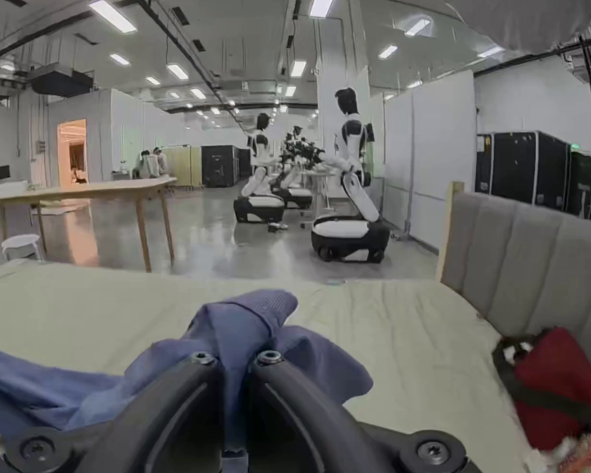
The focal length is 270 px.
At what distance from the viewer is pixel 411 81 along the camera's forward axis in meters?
8.062

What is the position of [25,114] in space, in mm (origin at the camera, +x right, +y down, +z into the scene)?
(-6959, -3314, 4155)

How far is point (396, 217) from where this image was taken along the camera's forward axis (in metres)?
3.467

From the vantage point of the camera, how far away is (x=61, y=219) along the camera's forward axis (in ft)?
12.926

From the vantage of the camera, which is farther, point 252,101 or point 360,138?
point 252,101

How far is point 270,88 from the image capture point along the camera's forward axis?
796.6 cm

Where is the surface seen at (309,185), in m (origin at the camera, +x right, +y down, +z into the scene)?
(0.293, -1.013, 5.368)

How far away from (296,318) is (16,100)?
8875 millimetres

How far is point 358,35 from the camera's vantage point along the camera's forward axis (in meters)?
4.887

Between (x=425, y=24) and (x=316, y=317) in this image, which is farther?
(x=425, y=24)

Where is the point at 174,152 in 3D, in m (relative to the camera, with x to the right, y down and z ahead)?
(-3.429, -2.463, 7.080)

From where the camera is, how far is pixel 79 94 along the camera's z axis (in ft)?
16.268

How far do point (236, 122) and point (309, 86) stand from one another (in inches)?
100.00

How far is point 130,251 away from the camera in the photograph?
2.571m

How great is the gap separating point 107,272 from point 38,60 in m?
8.211

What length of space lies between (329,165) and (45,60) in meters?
8.351

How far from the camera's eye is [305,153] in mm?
2179

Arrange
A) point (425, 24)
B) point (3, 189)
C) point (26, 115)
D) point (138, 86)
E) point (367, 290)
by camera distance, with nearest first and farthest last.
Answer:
point (367, 290) → point (3, 189) → point (26, 115) → point (425, 24) → point (138, 86)

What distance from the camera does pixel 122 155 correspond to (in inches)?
238.11

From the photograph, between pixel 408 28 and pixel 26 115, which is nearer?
pixel 26 115

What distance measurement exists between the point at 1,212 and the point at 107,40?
748.3 centimetres

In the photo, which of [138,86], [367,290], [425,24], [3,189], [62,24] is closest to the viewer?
[367,290]

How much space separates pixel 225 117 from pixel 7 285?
8048 mm
